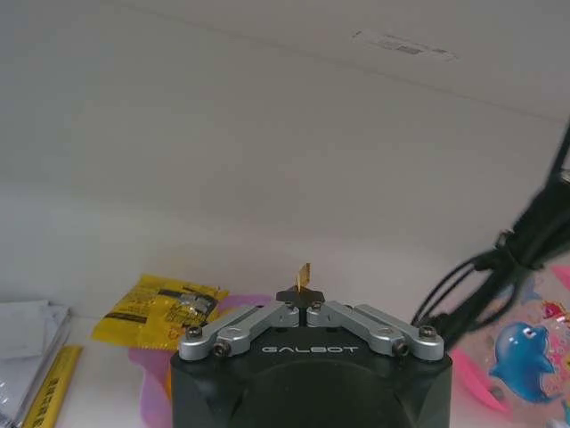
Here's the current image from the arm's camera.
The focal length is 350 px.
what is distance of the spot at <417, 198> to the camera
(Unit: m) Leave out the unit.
0.463

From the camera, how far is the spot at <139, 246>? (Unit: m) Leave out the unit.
0.435

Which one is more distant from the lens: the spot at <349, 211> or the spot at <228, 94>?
spot at <349, 211>

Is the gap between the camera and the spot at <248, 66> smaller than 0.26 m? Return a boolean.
false

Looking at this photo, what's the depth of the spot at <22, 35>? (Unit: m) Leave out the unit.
0.355

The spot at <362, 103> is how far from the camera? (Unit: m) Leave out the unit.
0.420

